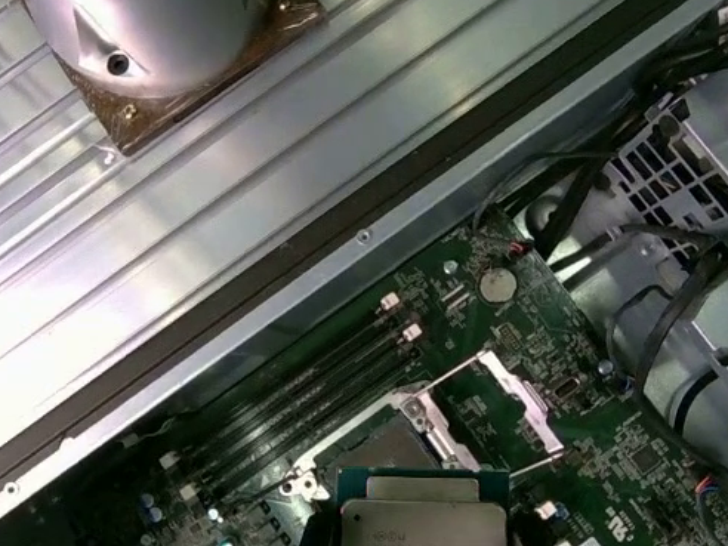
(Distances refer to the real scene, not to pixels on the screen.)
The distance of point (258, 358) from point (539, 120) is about 20.2 cm.
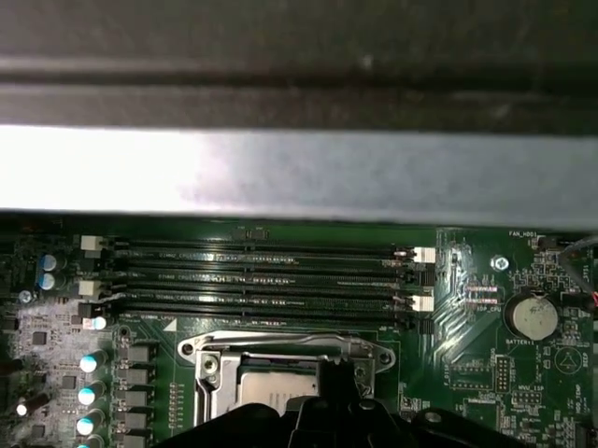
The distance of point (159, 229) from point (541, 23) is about 17.7 cm.
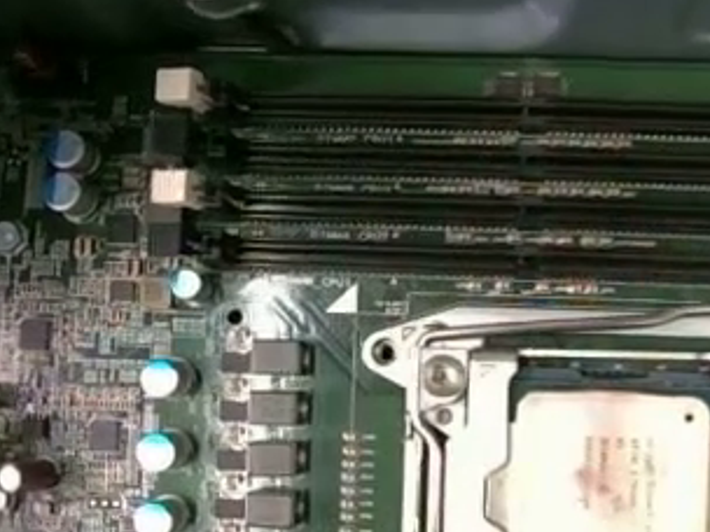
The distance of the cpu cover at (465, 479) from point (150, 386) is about 6.6 cm.
